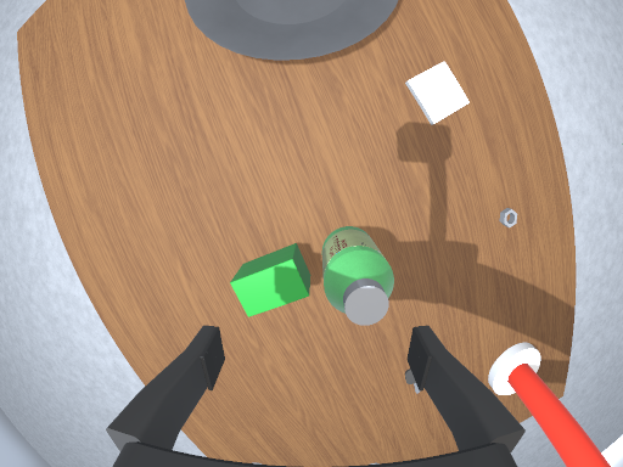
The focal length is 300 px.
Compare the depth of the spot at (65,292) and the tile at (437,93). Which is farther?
spot at (65,292)
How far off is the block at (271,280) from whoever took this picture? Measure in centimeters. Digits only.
26.3
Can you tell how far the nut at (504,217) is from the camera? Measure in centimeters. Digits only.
29.0
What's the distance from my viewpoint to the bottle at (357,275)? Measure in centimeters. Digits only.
20.6
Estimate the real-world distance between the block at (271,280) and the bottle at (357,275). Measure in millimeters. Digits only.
89
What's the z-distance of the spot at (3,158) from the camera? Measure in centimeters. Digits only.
108.2
